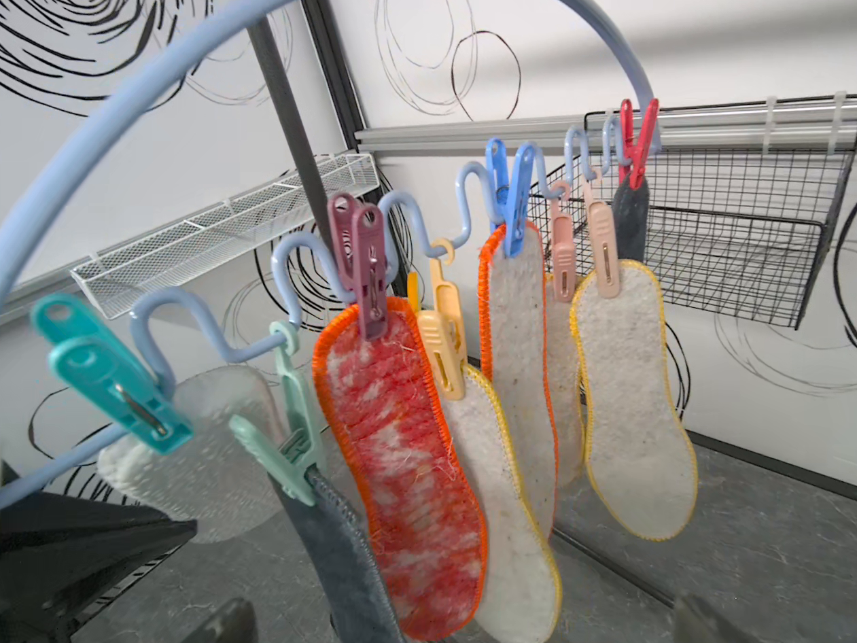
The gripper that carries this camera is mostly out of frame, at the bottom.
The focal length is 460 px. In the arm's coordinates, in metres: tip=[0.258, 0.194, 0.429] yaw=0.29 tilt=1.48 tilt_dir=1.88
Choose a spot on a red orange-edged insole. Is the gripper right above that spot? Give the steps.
Red orange-edged insole: pixel (377, 393)
Where the gripper would land: below the image
Error right in the image ≈ -0.043 m
Error up in the image ≈ 0.098 m
Image right, in the arm's axes = (cos(yaw), sin(yaw)) = (cos(0.29), sin(0.29)) = (0.958, 0.286)
Image up, in the arm's axes = (-sin(yaw), cos(yaw)) = (-0.286, 0.958)
Move = error right × image right + error up × image up = -0.043 × (0.958, 0.286) + 0.098 × (-0.286, 0.958) = (-0.069, 0.082) m
Target = tip + move = (0.258, 0.194) + (-0.069, 0.082) = (0.189, 0.276) m
Distance to move = √((-0.069)² + 0.082²) = 0.107 m
Lined up (within 0.02 m)? 0.107 ≥ 0.02, so no
